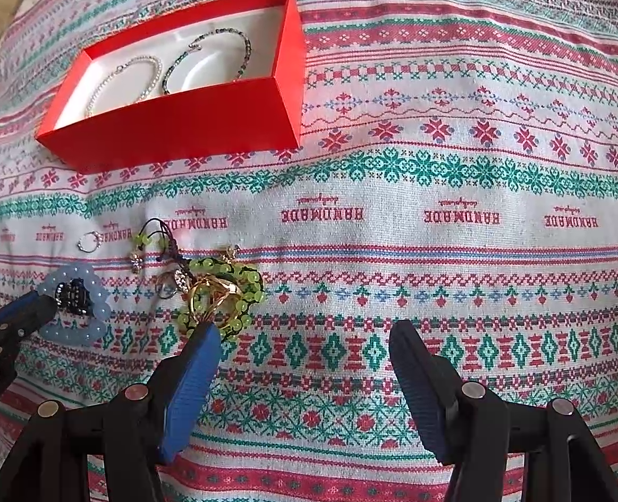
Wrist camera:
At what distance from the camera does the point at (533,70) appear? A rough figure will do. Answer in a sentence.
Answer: It's 17 centimeters away.
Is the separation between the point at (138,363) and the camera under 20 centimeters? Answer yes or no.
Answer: yes
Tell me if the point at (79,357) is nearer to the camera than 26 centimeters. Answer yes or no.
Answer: yes
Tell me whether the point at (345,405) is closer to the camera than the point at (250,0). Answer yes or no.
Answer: yes
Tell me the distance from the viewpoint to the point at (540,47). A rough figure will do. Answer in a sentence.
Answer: It's about 17 centimeters away.
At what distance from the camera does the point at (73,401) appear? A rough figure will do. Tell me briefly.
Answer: Approximately 15 centimeters.
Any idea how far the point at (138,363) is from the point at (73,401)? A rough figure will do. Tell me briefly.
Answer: Close to 7 centimeters.
